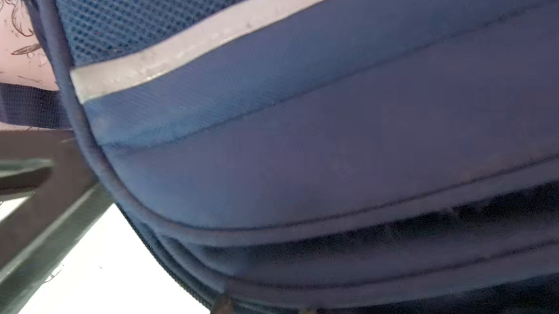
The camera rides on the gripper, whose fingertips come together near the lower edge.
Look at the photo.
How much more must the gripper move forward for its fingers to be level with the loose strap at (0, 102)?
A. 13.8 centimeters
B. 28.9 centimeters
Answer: A
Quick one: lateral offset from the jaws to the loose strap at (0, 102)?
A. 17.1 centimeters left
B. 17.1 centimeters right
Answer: A
